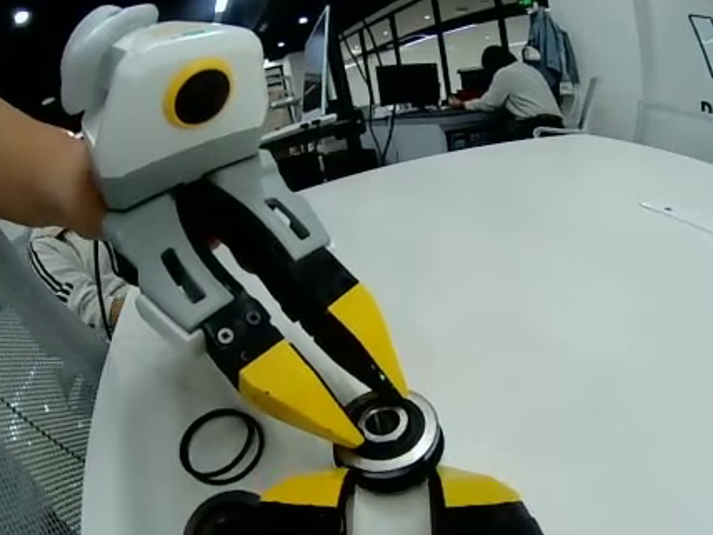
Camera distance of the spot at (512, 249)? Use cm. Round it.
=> 27 cm
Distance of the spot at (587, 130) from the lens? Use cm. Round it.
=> 163 cm
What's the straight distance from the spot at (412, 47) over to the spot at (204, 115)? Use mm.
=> 4675 mm
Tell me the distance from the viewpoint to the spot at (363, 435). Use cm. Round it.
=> 12 cm
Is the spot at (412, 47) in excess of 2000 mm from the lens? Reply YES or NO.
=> YES
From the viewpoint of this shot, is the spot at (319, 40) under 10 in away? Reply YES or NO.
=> NO
